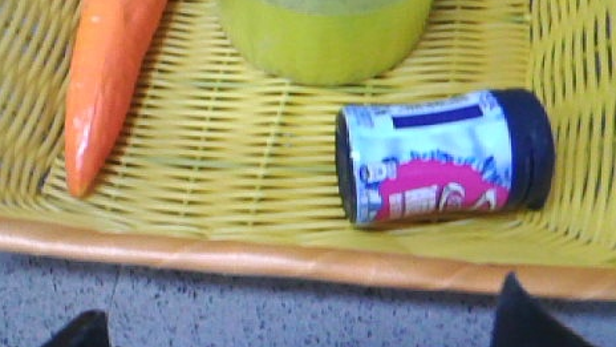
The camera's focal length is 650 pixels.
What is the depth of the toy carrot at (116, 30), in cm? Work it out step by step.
True size ≈ 3.3 cm
Opposite edges: (80, 22), (150, 39)
Apparent size = √((150 - 80)² + (39 - 22)²) = 72 px
Distance from the camera = focal length · true size / apparent size = 650 · 3.3 / 72 = 29.8 cm
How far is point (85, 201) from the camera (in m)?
0.29
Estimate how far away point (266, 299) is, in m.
0.28
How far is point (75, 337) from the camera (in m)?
0.10
